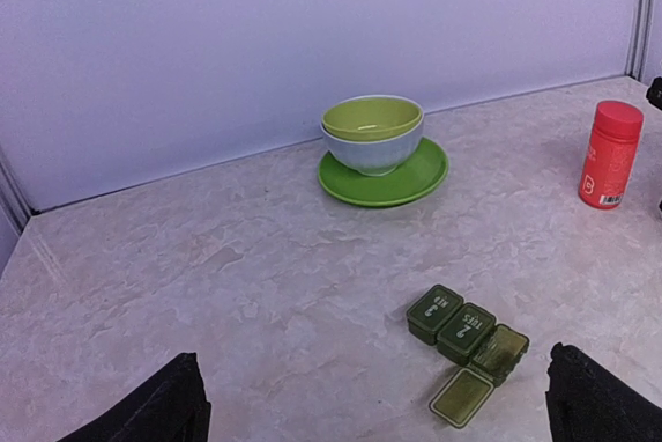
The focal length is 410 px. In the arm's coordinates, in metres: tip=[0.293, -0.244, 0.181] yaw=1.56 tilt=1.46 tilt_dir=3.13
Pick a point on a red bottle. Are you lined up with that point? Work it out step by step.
Red bottle: at (617, 125)
Where the gripper would land if lowered straight down: below the image
Offset right in the image ≈ 0.232 m
Offset up in the image ≈ 0.257 m
Image right, in the arm's axes = (cos(yaw), sin(yaw)) = (cos(1.56), sin(1.56)) = (0.011, 1.000)
Image up, in the arm's axes = (-sin(yaw), cos(yaw)) = (-1.000, 0.011)
Move = offset right * image right + offset up * image up = 0.232 * (0.011, 1.000) + 0.257 * (-1.000, 0.011) = (-0.254, 0.235) m
Target = tip + move = (0.293, -0.244) + (-0.254, 0.235) = (0.039, -0.009) m
Distance to move = sqrt((-0.254)^2 + 0.235^2) = 0.346 m
Lined up (within 0.02 m)? 0.346 >= 0.02, so no
